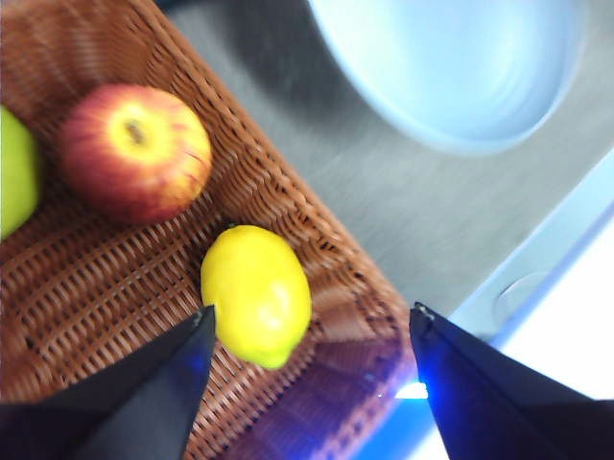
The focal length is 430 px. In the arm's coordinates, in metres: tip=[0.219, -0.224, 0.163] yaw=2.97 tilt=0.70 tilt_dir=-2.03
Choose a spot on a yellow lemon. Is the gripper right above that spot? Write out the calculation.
Yellow lemon: pixel (254, 285)
Going straight down, the gripper lands at: (272, 338)
Error right in the image ≈ -0.010 m
Error up in the image ≈ 0.027 m
Image right, in the arm's axes = (cos(yaw), sin(yaw)) = (cos(2.97), sin(2.97)) = (-0.985, 0.171)
Image up, in the arm's axes = (-sin(yaw), cos(yaw)) = (-0.171, -0.985)
Move = error right × image right + error up × image up = -0.010 × (-0.985, 0.171) + 0.027 × (-0.171, -0.985) = (0.005, -0.028) m
New position = tip + move = (0.219, -0.224) + (0.005, -0.028) = (0.224, -0.252) m
Length of the move = √(0.005² + (-0.028)²) = 0.028 m
Lined up (within 0.02 m)? 0.028 ≥ 0.02, so no
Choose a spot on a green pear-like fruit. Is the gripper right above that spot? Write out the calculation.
Green pear-like fruit: pixel (20, 167)
Going straight down, the gripper lands at: (272, 338)
Error right in the image ≈ -0.125 m
Error up in the image ≈ 0.081 m
Image right, in the arm's axes = (cos(yaw), sin(yaw)) = (cos(2.97), sin(2.97)) = (-0.985, 0.171)
Image up, in the arm's axes = (-sin(yaw), cos(yaw)) = (-0.171, -0.985)
Move = error right × image right + error up × image up = -0.125 × (-0.985, 0.171) + 0.081 × (-0.171, -0.985) = (0.109, -0.101) m
New position = tip + move = (0.219, -0.224) + (0.109, -0.101) = (0.328, -0.325) m
Length of the move = √(0.109² + (-0.101)²) = 0.149 m
Lined up (within 0.02 m)? 0.149 ≥ 0.02, so no
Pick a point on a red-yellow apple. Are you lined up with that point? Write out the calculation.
Red-yellow apple: pixel (135, 148)
Going straight down, the gripper lands at: (272, 338)
Error right in the image ≈ -0.070 m
Error up in the image ≈ 0.089 m
Image right, in the arm's axes = (cos(yaw), sin(yaw)) = (cos(2.97), sin(2.97)) = (-0.985, 0.171)
Image up, in the arm's axes = (-sin(yaw), cos(yaw)) = (-0.171, -0.985)
Move = error right × image right + error up × image up = -0.070 × (-0.985, 0.171) + 0.089 × (-0.171, -0.985) = (0.054, -0.100) m
New position = tip + move = (0.219, -0.224) + (0.054, -0.100) = (0.273, -0.324) m
Length of the move = √(0.054² + (-0.100)²) = 0.114 m
Lined up (within 0.02 m)? 0.114 ≥ 0.02, so no
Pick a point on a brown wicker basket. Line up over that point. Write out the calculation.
Brown wicker basket: pixel (94, 287)
Going straight down, the gripper lands at: (272, 338)
Error right in the image ≈ -0.096 m
Error up in the image ≈ 0.032 m
Image right, in the arm's axes = (cos(yaw), sin(yaw)) = (cos(2.97), sin(2.97)) = (-0.985, 0.171)
Image up, in the arm's axes = (-sin(yaw), cos(yaw)) = (-0.171, -0.985)
Move = error right × image right + error up × image up = -0.096 × (-0.985, 0.171) + 0.032 × (-0.171, -0.985) = (0.089, -0.048) m
New position = tip + move = (0.219, -0.224) + (0.089, -0.048) = (0.308, -0.272) m
Length of the move = √(0.089² + (-0.048)²) = 0.101 m
Lined up before the move (within 0.02 m)? 0.101 ≥ 0.02, so no
